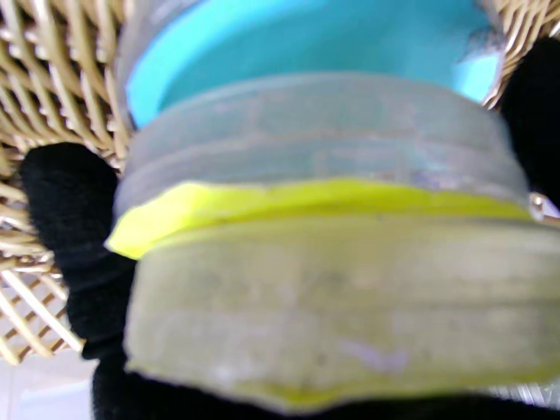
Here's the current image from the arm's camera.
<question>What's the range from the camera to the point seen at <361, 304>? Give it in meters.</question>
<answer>0.049 m</answer>
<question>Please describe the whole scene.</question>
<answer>A blurry close-up shows rounded, translucent plastic containers or lids, with bright yellow and turquoise parts. Soft black material sits around them at the sides and bottom. Pale woven wicker is visible behind.</answer>
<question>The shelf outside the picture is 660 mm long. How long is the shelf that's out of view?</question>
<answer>The shelf is 660 mm long.</answer>
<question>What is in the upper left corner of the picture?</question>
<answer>Woven wicker, like a basket</answer>
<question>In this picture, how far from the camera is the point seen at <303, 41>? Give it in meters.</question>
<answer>0.059 m</answer>
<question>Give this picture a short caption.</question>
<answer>Blurry plastic tubs by wicker</answer>
